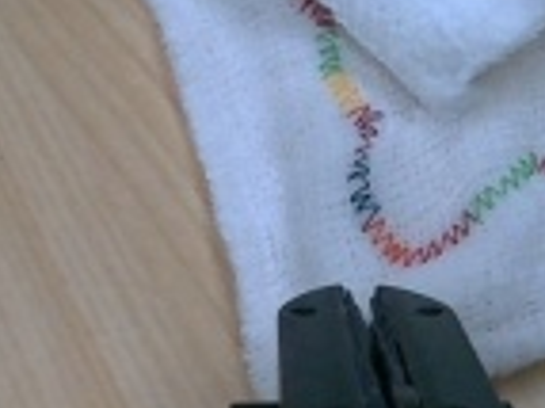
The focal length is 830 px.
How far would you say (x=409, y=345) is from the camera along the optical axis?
0.083m

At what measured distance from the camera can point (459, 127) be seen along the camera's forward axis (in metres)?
0.120

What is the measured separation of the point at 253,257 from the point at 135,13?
6.1 cm

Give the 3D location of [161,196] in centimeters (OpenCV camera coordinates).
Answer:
(-1.8, -0.1, 13.6)

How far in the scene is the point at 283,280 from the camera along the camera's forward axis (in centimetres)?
11.0

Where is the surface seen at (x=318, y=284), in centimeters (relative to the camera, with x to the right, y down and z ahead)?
(0.6, 1.1, 10.7)

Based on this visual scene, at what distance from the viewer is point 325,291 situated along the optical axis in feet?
0.309

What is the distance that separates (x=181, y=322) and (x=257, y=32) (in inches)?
2.19

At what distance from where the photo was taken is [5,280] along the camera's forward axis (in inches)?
5.07

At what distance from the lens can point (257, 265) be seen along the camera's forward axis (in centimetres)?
11.6

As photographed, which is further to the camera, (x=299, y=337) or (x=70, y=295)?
(x=70, y=295)

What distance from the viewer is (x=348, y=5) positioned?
0.134 m

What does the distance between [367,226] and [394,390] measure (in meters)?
0.036

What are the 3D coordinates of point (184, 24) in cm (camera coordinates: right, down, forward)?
(-1.5, -3.2, 15.3)

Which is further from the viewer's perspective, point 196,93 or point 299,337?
point 196,93

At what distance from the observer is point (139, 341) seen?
0.401 ft

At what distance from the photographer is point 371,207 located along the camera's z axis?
11.3cm

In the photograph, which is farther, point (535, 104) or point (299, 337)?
point (535, 104)

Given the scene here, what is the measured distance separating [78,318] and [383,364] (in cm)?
5.7
